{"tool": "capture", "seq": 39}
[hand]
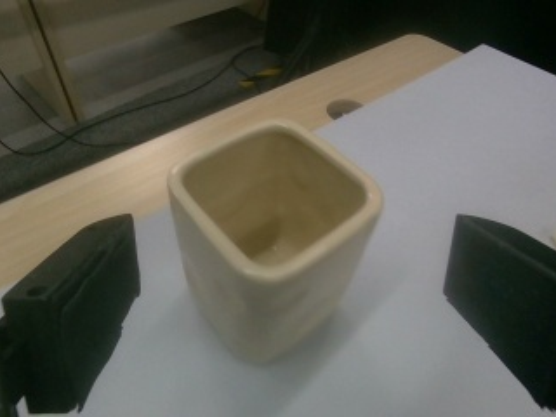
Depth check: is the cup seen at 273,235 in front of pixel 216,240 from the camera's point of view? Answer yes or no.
no
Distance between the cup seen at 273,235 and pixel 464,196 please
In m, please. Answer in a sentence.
Between the cup seen at 273,235 and pixel 464,196, the distance is 0.183 m.
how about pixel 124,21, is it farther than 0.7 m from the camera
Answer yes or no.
yes
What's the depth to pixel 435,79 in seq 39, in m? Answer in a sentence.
Seen from the camera, pixel 435,79 in seq 39 lies at a depth of 0.461 m.
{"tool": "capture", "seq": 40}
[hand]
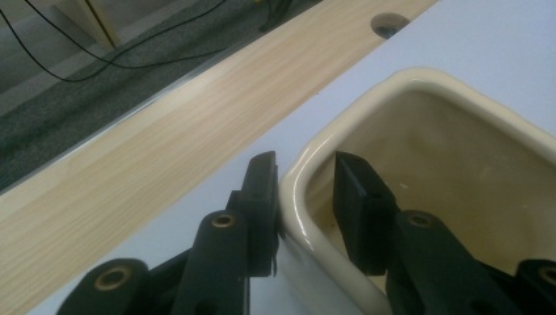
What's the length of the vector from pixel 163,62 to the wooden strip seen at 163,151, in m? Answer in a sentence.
The wooden strip seen at 163,151 lies at a distance from pixel 163,62 of about 1.126 m.
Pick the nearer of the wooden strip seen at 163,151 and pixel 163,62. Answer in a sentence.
Measured from the camera, the closer of the wooden strip seen at 163,151 and pixel 163,62 is the wooden strip seen at 163,151.
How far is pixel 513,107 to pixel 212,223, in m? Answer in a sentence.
A straight line from pixel 513,107 to pixel 212,223 would be 0.277 m long.
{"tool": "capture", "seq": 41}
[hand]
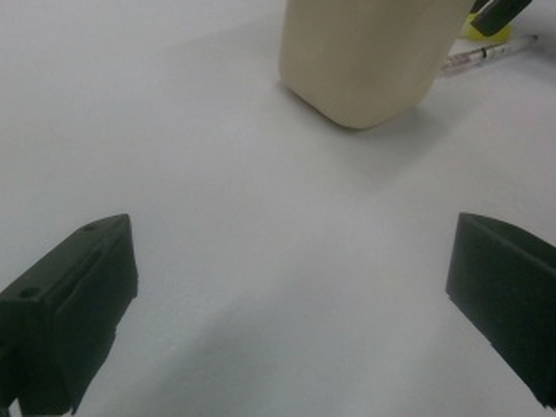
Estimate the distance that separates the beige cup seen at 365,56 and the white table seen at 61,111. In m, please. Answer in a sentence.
Going straight from the beige cup seen at 365,56 to the white table seen at 61,111 covers 0.169 m.
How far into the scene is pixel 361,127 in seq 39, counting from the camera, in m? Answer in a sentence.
Along the camera's viewing axis, pixel 361,127 in seq 39 is 0.387 m out.
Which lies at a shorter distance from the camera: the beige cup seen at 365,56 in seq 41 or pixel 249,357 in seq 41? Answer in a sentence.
Between pixel 249,357 in seq 41 and the beige cup seen at 365,56 in seq 41, the nearer to the camera turns out to be pixel 249,357 in seq 41.
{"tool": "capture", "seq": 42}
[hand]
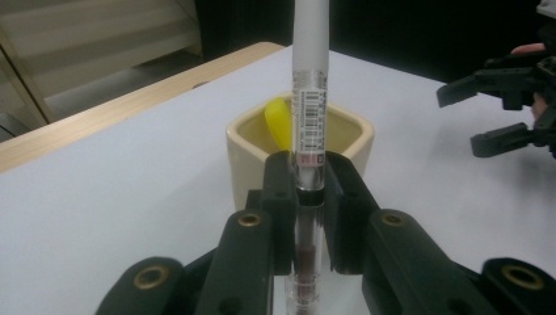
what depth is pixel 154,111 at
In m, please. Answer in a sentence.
By my estimate, pixel 154,111 is 0.398 m from the camera.
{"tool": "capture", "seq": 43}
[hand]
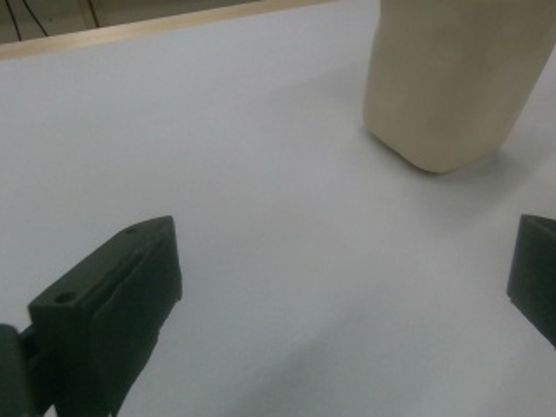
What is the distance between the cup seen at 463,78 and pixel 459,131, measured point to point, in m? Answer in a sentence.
Pixel 459,131 lies at a distance from the cup seen at 463,78 of about 0.031 m.
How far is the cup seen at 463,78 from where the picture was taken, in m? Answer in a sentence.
The estimated depth of the cup seen at 463,78 from the camera is 0.181 m.
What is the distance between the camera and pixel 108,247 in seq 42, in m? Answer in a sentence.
Relative to the camera, pixel 108,247 in seq 42 sits at a depth of 0.238 m.
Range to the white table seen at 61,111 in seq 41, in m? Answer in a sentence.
The white table seen at 61,111 in seq 41 is at a depth of 0.207 m.
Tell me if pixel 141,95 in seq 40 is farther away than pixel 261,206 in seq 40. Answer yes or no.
yes
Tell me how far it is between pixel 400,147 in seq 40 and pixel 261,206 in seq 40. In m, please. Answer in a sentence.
The straight-line distance between pixel 400,147 in seq 40 and pixel 261,206 in seq 40 is 0.070 m.
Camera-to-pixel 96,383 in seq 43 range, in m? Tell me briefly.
Pixel 96,383 in seq 43 is at a depth of 0.064 m.
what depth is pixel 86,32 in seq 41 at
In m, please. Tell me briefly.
The depth of pixel 86,32 in seq 41 is 0.266 m.
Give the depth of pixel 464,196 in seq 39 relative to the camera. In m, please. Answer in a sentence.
The z-distance from the camera to pixel 464,196 in seq 39 is 0.335 m.
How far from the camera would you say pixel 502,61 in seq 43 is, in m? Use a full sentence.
The camera's distance to pixel 502,61 in seq 43 comes out to 0.175 m.
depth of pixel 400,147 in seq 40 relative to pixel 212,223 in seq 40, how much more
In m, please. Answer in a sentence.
With pixel 212,223 in seq 40 set to zero depth, pixel 400,147 in seq 40 sits at 0.046 m.
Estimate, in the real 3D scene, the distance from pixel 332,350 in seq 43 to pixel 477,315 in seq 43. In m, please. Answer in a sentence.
The segment joining pixel 332,350 in seq 43 and pixel 477,315 in seq 43 has a length of 0.070 m.
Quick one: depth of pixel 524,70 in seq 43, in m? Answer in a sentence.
Looking through the camera, pixel 524,70 in seq 43 is about 0.191 m away.
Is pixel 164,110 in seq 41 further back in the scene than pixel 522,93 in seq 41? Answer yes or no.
no
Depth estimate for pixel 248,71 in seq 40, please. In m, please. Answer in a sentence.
Pixel 248,71 in seq 40 has a depth from the camera of 0.278 m.
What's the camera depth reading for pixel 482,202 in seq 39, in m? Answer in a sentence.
By my estimate, pixel 482,202 in seq 39 is 0.333 m from the camera.
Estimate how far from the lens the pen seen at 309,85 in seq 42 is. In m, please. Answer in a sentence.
The z-distance from the camera to the pen seen at 309,85 in seq 42 is 0.081 m.
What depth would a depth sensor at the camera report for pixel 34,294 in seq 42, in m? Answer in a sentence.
In camera coordinates, pixel 34,294 in seq 42 has a depth of 0.209 m.
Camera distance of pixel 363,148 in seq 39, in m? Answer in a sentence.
Measured from the camera, pixel 363,148 in seq 39 is 0.365 m away.
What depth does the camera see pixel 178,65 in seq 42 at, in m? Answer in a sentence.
The camera is separated from pixel 178,65 in seq 42 by 2.003 m.
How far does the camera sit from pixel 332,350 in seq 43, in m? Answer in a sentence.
Relative to the camera, pixel 332,350 in seq 43 sits at a depth of 0.157 m.
